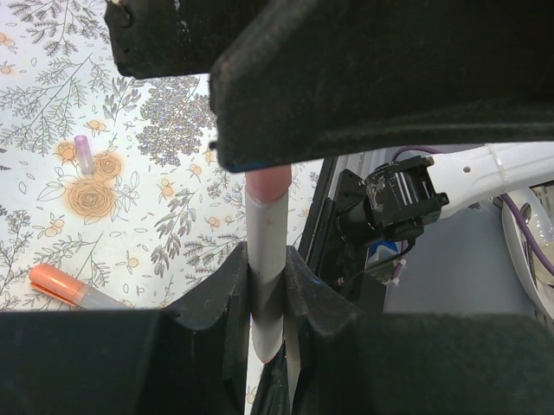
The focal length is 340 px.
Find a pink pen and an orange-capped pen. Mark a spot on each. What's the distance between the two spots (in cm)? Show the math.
Pink pen: at (268, 185), depth ≈ 8.6 cm
Orange-capped pen: at (48, 280), depth ≈ 27.5 cm
Gap across the image ≈ 19.2 cm
Depth gap = 27.5 - 8.6 = 18.9 cm
Distance = √(gap across the image² + depth gap²) = √(19.2² + 18.9²) = 26.9 cm
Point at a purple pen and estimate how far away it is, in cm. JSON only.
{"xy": [81, 143], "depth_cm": 34.6}
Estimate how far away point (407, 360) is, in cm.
3.1
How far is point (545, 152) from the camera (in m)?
0.337
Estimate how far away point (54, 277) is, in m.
0.277
